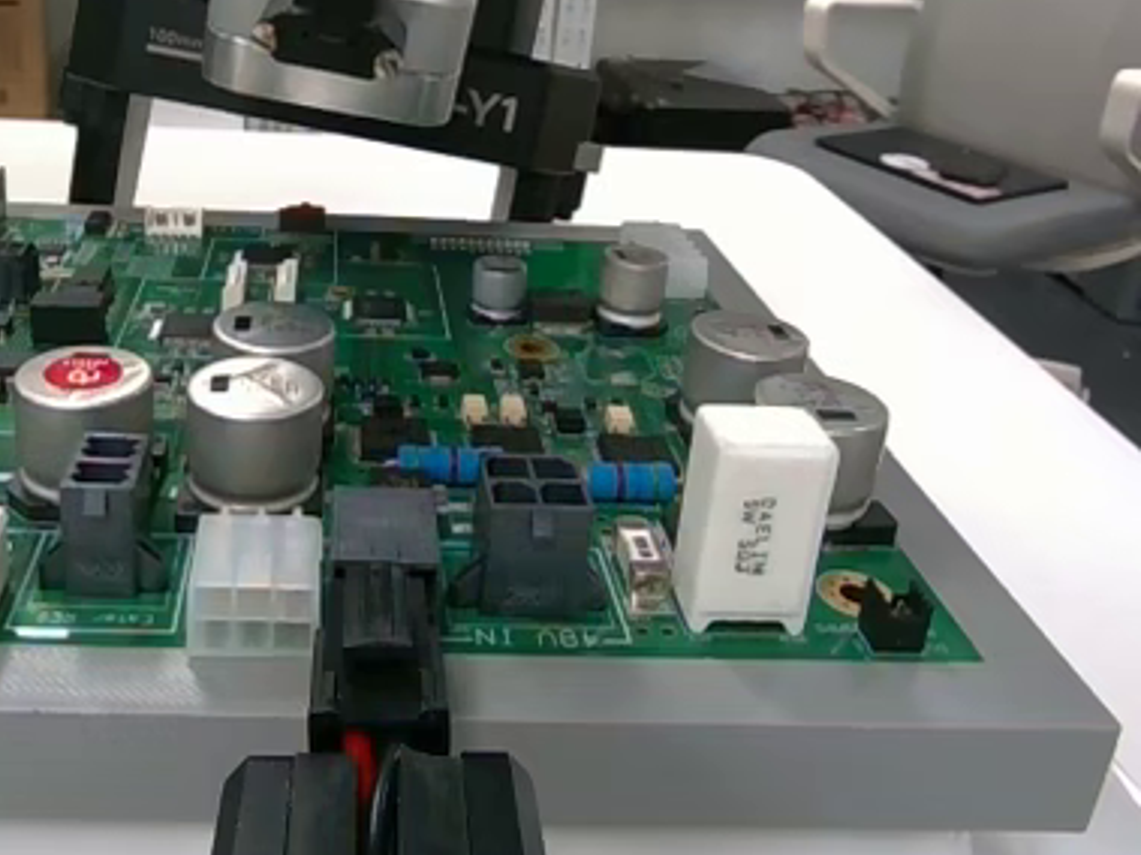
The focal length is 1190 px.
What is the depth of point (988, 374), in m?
0.580
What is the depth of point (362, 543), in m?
0.132
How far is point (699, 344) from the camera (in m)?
0.185
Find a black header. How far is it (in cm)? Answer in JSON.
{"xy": [380, 540], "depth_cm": 13.3}
